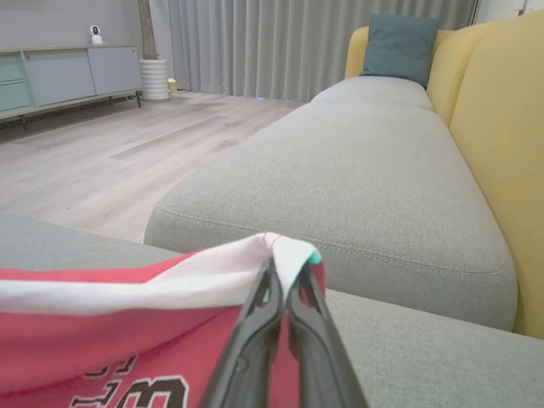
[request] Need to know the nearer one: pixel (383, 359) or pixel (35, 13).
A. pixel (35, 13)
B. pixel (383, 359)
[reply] B
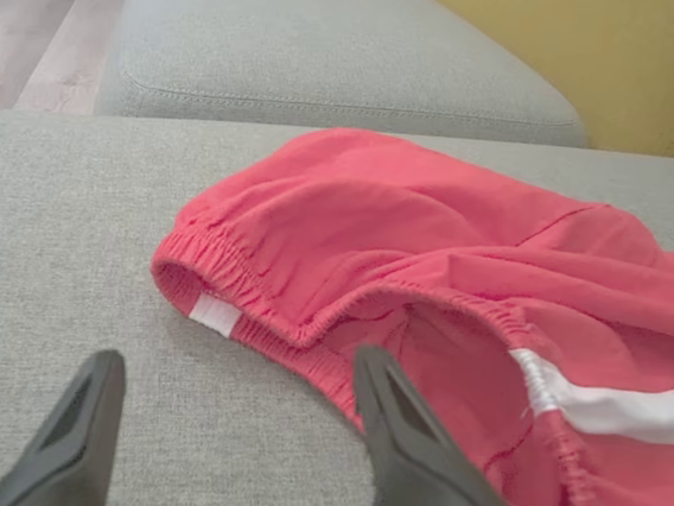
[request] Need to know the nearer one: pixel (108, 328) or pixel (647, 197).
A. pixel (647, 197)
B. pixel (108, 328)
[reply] B
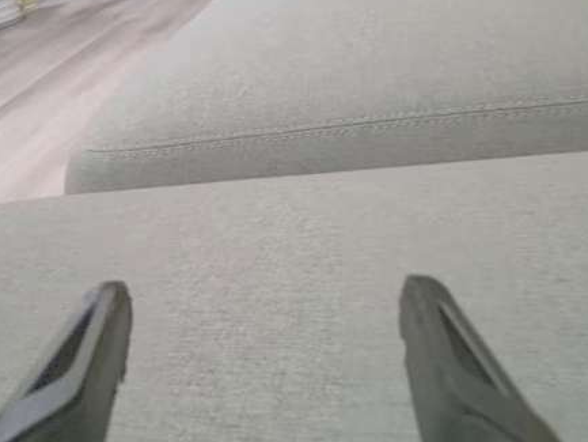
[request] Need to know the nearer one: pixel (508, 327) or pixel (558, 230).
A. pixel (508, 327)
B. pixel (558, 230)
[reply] A
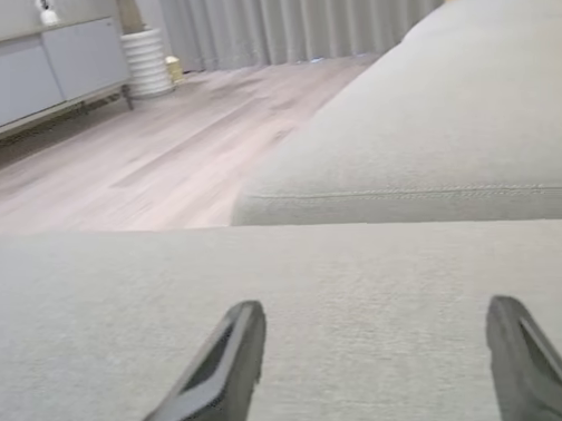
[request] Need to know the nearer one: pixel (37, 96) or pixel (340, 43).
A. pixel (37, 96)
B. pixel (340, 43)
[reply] A
